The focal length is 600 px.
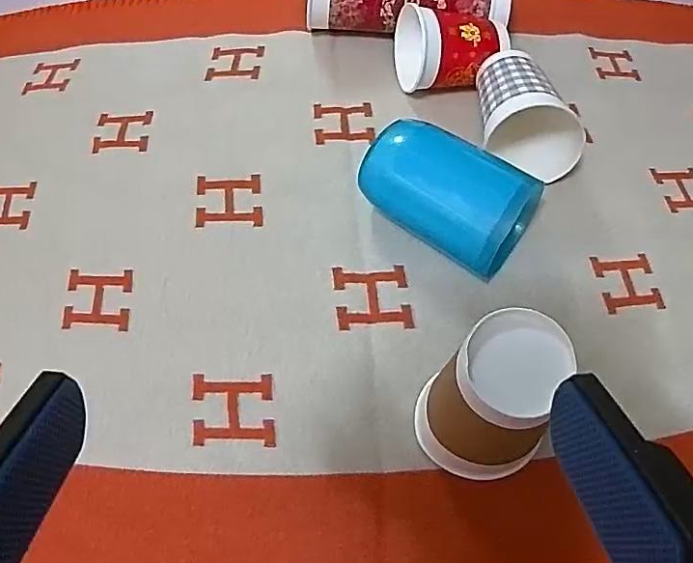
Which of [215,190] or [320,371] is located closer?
[320,371]

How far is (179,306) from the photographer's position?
367 millimetres

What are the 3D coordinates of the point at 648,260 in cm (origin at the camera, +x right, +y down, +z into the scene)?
(21.8, -1.1, 39.1)

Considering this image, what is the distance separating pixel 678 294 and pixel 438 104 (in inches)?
9.45

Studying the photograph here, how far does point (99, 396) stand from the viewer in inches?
13.13

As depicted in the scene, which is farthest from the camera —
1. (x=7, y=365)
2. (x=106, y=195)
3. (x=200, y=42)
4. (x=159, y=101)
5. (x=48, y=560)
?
(x=200, y=42)

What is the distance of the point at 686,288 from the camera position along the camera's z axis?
37.9cm

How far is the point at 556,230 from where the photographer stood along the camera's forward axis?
403mm

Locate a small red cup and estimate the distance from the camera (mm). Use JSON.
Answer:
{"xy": [448, 43], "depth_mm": 421}

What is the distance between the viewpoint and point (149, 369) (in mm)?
344

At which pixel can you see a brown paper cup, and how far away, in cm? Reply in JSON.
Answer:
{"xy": [493, 400], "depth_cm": 25.5}

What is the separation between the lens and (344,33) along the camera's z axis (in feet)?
1.673

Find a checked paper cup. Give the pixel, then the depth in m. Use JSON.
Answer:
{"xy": [527, 113], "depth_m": 0.383}

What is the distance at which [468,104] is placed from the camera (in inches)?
18.29

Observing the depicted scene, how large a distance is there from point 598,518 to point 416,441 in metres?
0.235

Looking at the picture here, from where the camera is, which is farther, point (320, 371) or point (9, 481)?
point (320, 371)

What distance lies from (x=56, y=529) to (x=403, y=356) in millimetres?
229

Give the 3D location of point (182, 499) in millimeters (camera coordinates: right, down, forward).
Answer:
(-88, 122, 305)

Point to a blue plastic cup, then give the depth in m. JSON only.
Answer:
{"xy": [448, 199], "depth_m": 0.348}

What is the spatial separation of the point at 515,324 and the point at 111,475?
0.234m

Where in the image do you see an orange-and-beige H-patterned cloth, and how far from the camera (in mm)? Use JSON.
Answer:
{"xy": [120, 238], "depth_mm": 392}

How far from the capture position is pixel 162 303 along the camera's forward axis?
14.46 inches
